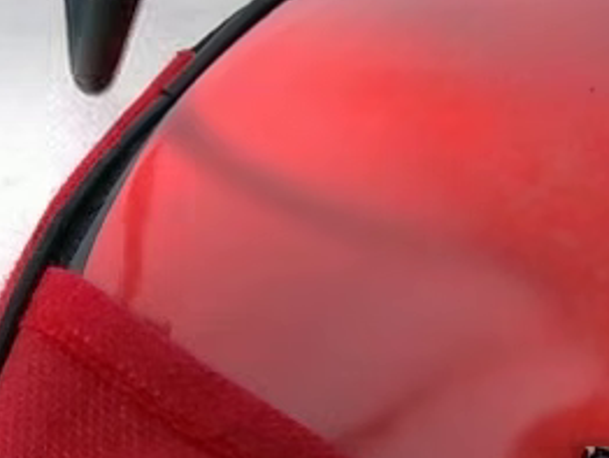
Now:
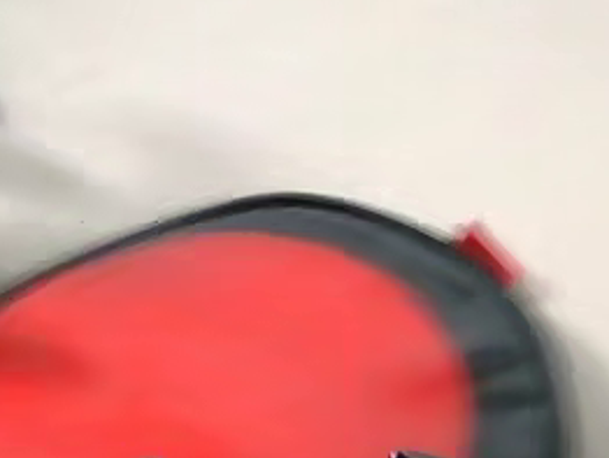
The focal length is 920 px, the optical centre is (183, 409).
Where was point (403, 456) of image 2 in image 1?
on the gripper
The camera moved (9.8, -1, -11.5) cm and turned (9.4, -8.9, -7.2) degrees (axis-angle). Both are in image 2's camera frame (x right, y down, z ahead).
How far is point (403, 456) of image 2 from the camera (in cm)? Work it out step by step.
Same point in image 1: it moves with the camera, so can't triangulate
Depth ≈ 9.9 cm
